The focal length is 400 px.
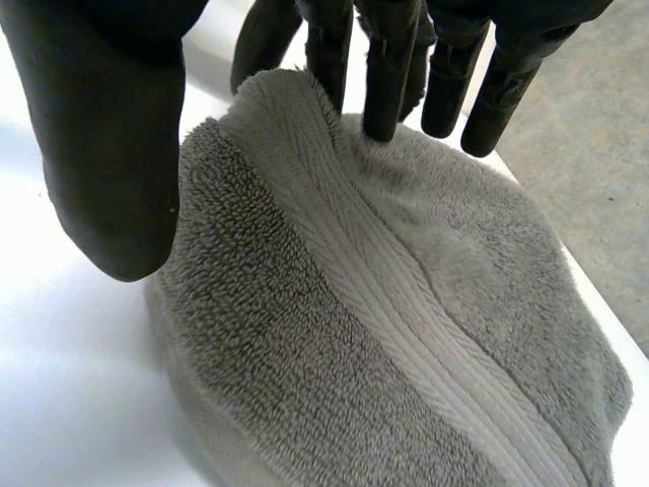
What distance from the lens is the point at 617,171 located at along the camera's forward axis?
66.2cm

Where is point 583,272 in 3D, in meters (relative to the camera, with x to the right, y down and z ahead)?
(0.440, 0.054, 0.664)

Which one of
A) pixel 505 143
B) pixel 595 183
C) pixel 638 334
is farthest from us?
pixel 505 143

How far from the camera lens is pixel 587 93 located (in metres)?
0.735

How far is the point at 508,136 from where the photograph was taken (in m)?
0.845

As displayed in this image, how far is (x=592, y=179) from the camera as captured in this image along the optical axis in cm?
69.0

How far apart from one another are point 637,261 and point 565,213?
13.9 centimetres

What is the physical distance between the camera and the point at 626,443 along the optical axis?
0.354 meters

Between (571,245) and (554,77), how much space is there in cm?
35.2

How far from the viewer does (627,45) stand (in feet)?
2.299

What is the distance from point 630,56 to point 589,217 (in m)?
0.295

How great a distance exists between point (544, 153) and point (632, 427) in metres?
0.539

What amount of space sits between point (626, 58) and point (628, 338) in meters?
0.487

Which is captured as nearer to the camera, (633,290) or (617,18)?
(633,290)

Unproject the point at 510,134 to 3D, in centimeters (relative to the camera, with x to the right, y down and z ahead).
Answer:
(40.1, -22.4, 84.2)

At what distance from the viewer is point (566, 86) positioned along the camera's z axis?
0.770 m

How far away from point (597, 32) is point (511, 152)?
25.7cm

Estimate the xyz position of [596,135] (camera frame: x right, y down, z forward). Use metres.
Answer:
(0.490, -0.186, 0.703)

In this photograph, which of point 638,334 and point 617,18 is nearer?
point 638,334

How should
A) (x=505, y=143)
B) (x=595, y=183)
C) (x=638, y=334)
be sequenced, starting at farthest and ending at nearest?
(x=505, y=143), (x=595, y=183), (x=638, y=334)

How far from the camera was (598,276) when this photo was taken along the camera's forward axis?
646mm

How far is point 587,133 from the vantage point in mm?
717

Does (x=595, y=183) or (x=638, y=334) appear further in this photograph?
(x=595, y=183)
